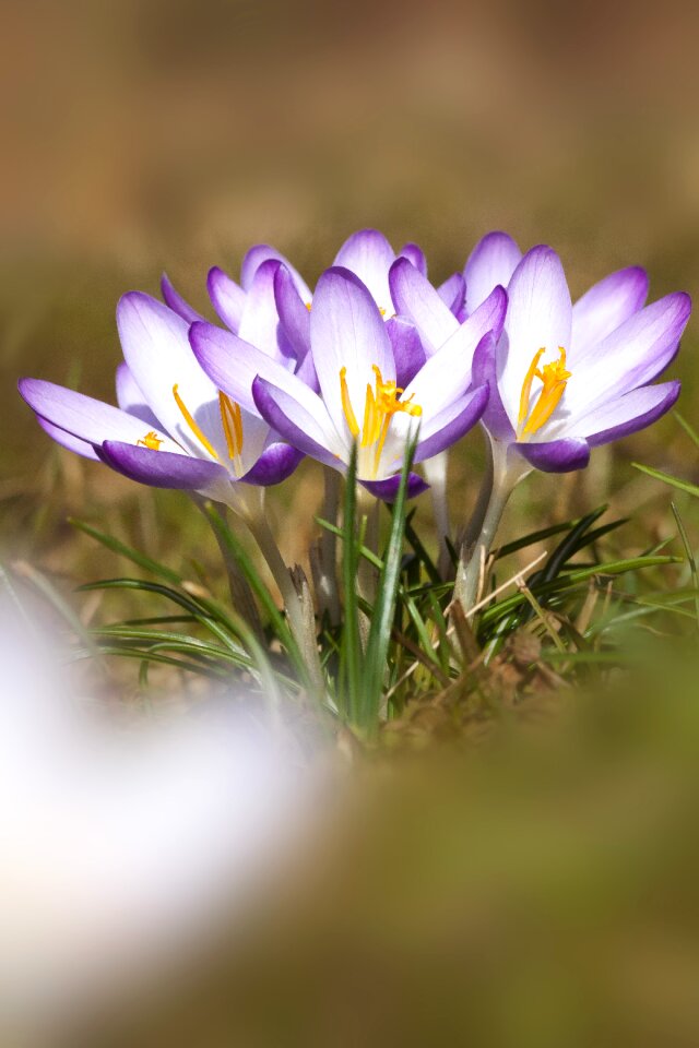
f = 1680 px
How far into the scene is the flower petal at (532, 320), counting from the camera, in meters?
0.332
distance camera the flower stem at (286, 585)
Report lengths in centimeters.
32.9
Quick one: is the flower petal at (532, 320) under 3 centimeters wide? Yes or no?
yes
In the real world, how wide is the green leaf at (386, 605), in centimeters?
0.4
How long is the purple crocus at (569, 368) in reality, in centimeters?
7.1
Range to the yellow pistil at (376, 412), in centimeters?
31.5
